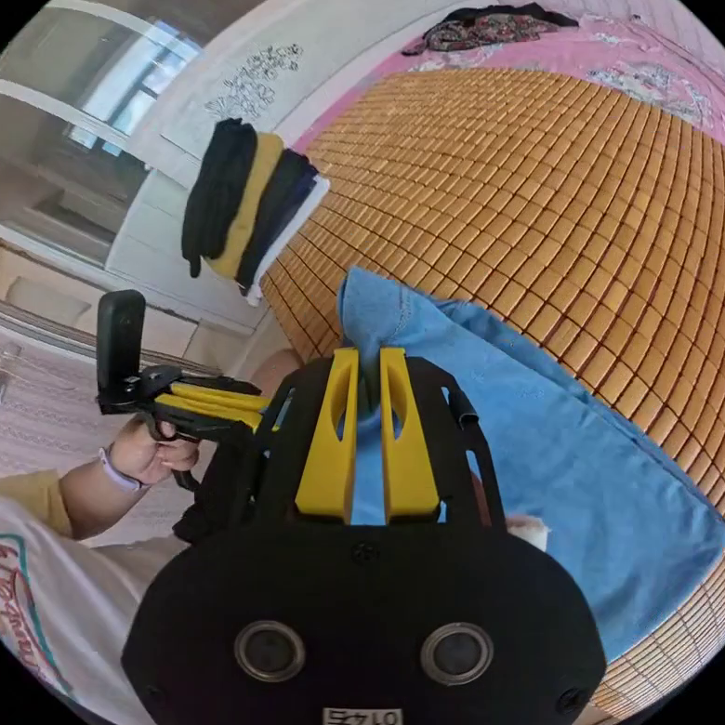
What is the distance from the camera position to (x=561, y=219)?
22.3 centimetres

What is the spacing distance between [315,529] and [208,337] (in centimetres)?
226.5

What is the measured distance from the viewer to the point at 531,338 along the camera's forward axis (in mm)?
227

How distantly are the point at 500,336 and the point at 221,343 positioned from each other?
1.940 metres

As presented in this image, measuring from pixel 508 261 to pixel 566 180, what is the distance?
158 mm

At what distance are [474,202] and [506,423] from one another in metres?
0.285

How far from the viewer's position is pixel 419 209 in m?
0.341

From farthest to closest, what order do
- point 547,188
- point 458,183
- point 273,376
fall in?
point 273,376, point 458,183, point 547,188

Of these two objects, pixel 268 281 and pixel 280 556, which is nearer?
pixel 280 556

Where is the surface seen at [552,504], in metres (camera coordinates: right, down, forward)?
(0.161, 0.124, 0.169)

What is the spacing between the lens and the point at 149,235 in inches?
30.17

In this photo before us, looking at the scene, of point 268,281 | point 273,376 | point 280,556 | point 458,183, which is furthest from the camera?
point 268,281

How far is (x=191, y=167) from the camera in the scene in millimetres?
615

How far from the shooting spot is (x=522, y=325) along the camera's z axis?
23.3cm

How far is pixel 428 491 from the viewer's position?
0.204ft

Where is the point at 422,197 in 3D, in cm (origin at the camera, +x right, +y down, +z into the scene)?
(9.2, -25.3, 34.6)

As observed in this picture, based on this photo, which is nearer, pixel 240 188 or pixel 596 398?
pixel 596 398

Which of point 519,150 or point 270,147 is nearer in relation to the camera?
point 519,150

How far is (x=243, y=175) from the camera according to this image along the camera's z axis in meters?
0.359

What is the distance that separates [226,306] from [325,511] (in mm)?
1420

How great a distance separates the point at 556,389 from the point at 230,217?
554 millimetres

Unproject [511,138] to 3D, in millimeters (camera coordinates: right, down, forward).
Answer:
(234, -347, 273)

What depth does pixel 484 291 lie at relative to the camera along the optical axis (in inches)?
10.40
